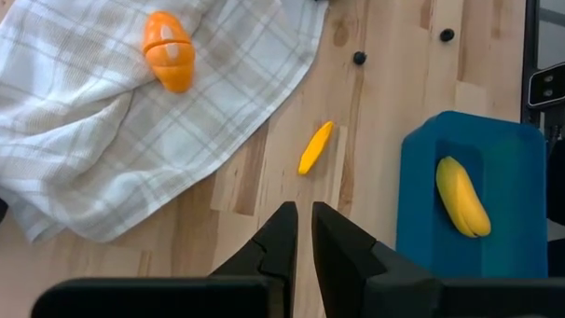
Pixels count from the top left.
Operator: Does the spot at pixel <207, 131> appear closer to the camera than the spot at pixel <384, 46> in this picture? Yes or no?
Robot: Yes.
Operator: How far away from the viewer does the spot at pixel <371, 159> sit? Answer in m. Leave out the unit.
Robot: 0.342
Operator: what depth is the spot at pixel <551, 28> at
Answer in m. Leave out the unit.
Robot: 0.440
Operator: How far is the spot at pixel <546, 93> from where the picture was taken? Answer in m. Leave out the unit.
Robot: 0.357
